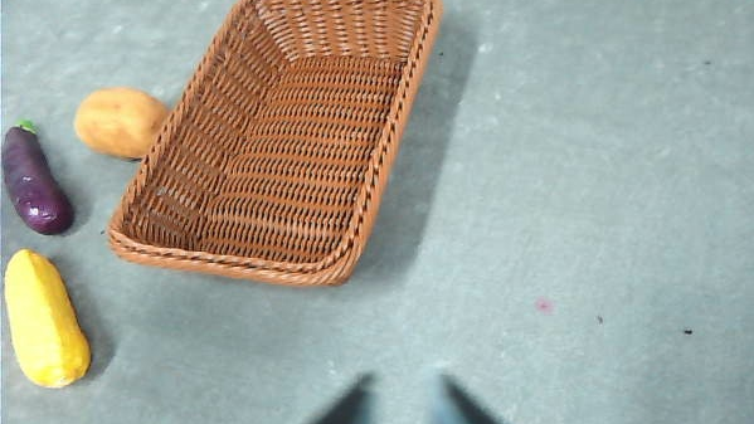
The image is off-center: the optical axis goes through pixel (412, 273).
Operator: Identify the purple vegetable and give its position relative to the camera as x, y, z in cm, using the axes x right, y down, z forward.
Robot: (-29.9, -5.9, 45.8)
